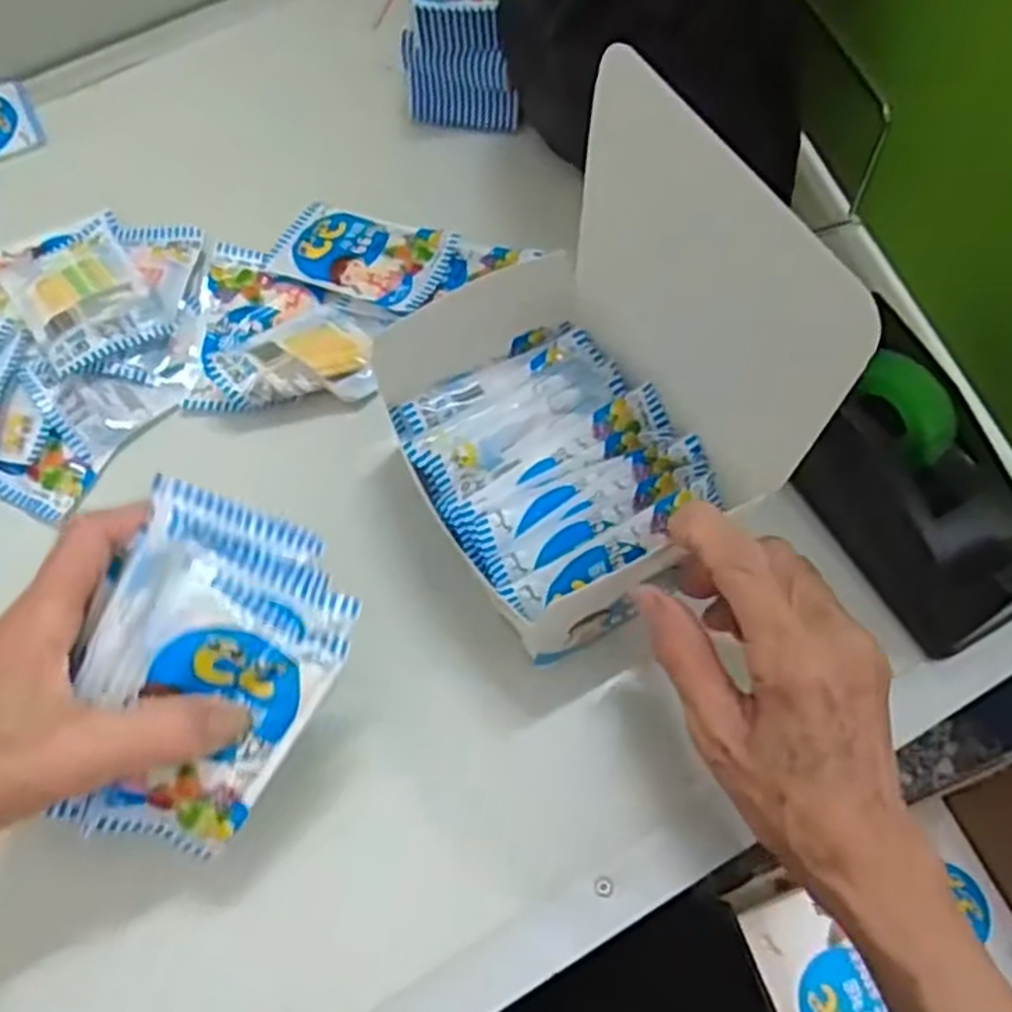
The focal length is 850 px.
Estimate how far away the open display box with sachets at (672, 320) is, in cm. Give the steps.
Opposite edges: (468, 567), (809, 227)
Actual size ≈ 18.6 cm
Size in pixels = √((809 - 468)² + (567 - 227)²) = 482 px
Depth = focal length × actual size / size in pixels = 850 × 18.6 / 482 = 32.8 cm
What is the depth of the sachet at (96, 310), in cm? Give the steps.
Opposite edges: (29, 332), (142, 273)
Actual size ≈ 7.0 cm
Size in pixels = √((142 - 29)² + (332 - 273)²) = 127 px
Depth = focal length × actual size / size in pixels = 850 × 7.0 / 127 = 46.9 cm
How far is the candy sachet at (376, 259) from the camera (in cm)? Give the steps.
Opposite edges: (276, 242), (446, 277)
Actual size ≈ 9.9 cm
Size in pixels = √((446 - 276)² + (277 - 242)²) = 174 px
Depth = focal length × actual size / size in pixels = 850 × 9.9 / 174 = 48.4 cm
